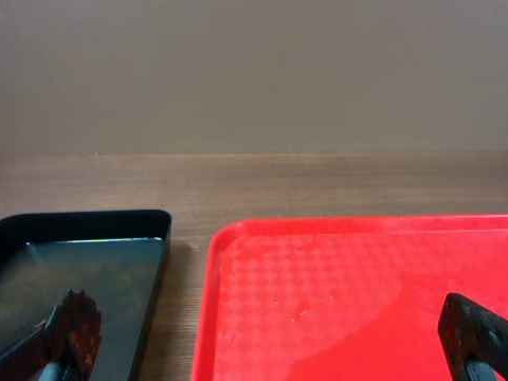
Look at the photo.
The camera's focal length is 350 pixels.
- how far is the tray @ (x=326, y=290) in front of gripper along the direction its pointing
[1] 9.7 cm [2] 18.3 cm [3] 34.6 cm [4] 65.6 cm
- 2
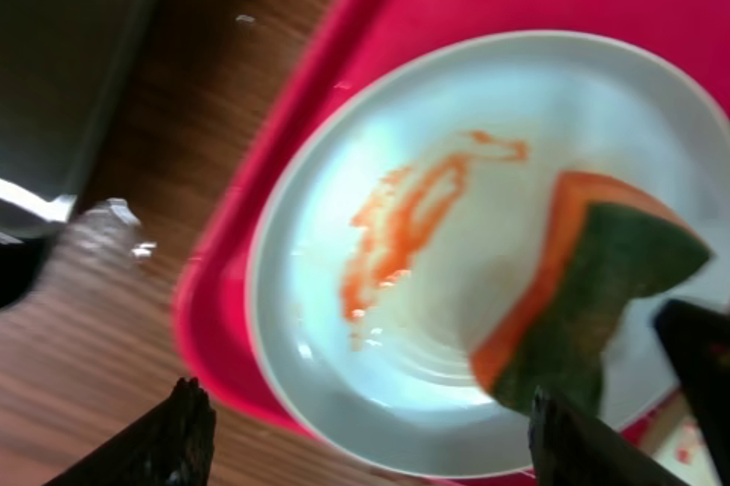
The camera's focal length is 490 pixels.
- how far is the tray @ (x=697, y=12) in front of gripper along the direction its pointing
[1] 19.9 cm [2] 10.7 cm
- 2
